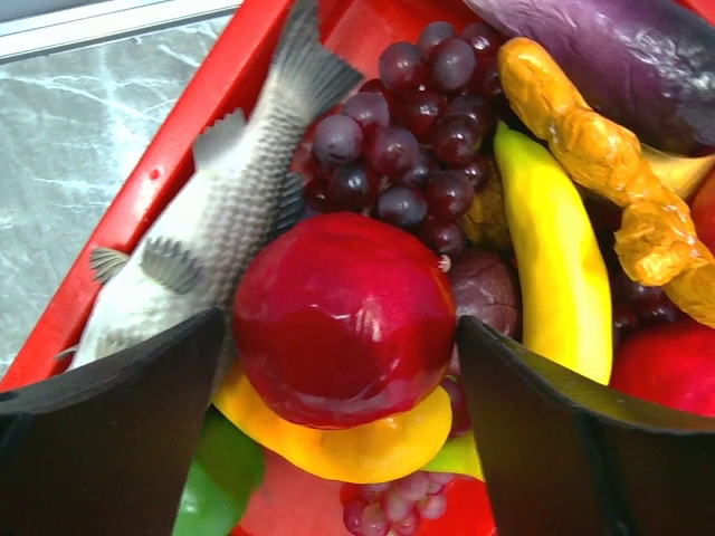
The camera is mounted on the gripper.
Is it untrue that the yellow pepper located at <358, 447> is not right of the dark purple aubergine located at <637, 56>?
No

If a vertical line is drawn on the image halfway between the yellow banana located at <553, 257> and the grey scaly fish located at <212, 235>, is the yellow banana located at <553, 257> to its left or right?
Right

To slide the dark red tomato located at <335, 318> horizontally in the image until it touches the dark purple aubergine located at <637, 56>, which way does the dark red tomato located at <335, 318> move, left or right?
Right

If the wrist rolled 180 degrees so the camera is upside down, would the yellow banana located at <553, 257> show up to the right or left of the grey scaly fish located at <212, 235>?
Left

